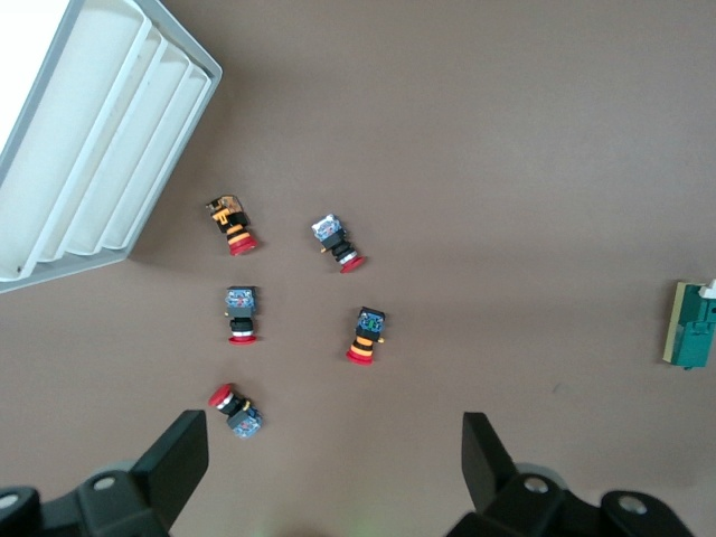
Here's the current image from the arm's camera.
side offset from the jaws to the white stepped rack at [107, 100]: Left: 8 in
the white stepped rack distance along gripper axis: 9 in
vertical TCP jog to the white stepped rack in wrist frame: Up: 8 in
